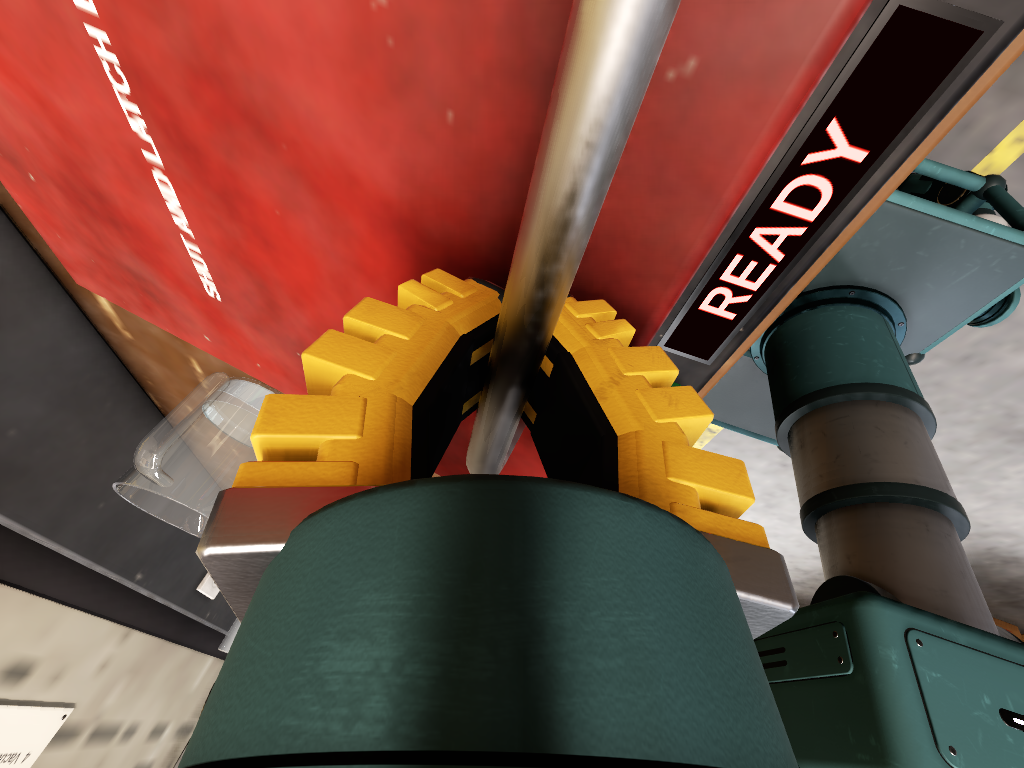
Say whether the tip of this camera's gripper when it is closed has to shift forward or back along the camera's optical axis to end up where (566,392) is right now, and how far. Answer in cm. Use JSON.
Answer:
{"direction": "back", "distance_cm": 2.3}

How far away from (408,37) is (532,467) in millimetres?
157

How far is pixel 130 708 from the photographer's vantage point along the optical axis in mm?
864

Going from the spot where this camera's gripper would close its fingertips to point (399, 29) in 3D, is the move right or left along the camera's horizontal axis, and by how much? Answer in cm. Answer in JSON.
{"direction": "left", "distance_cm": 2.4}

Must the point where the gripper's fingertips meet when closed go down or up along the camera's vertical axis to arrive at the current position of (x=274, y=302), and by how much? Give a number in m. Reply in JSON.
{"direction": "up", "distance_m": 0.028}

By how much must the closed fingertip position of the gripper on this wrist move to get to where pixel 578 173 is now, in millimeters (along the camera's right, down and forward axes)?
(10, -21, -57)

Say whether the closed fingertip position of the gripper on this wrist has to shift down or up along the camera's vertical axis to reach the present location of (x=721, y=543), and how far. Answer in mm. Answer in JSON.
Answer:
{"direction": "down", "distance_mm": 32}

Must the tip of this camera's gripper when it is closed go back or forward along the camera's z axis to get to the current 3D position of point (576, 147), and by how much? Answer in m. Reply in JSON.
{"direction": "back", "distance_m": 0.060}

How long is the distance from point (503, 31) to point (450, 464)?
0.608ft

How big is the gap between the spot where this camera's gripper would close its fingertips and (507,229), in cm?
3.4

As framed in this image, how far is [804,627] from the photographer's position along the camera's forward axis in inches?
11.46

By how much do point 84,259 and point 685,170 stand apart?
322 mm

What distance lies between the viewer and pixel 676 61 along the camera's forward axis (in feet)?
0.262

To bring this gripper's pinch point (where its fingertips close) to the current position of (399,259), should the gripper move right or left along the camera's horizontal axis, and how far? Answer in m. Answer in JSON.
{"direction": "left", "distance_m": 0.036}

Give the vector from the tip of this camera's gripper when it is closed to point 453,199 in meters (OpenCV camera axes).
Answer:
(-0.015, -0.043, 0.001)

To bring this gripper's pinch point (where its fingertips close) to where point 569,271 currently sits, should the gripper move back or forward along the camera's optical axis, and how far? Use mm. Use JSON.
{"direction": "back", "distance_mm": 43}

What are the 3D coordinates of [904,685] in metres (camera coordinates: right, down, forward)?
(0.208, 0.160, 0.230)

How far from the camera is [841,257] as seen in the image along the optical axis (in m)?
0.577

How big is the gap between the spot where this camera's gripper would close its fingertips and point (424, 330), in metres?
0.033

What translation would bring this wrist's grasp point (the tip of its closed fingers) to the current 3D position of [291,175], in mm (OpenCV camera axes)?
(-69, -58, 20)
